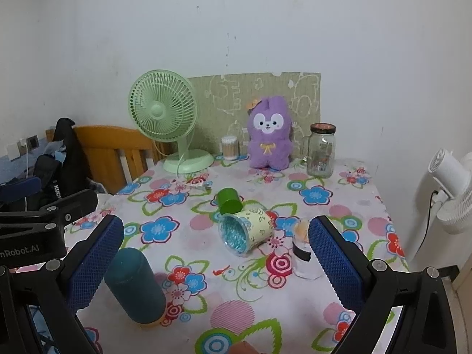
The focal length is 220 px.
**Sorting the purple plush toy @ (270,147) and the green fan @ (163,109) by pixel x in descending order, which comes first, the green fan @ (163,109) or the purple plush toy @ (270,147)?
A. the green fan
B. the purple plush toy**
B. the purple plush toy

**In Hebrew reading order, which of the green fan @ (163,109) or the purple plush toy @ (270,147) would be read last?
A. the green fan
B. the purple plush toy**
A. the green fan

